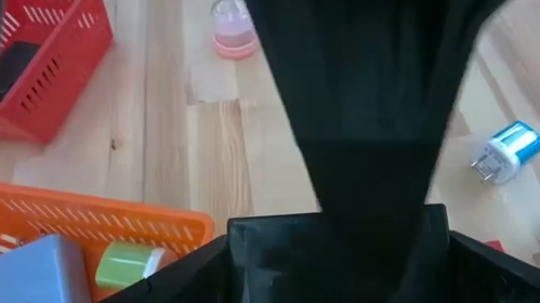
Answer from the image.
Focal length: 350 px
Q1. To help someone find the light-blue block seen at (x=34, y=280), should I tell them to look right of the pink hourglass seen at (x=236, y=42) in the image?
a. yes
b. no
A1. b

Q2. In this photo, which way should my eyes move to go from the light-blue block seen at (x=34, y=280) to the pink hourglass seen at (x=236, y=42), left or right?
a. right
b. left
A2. a

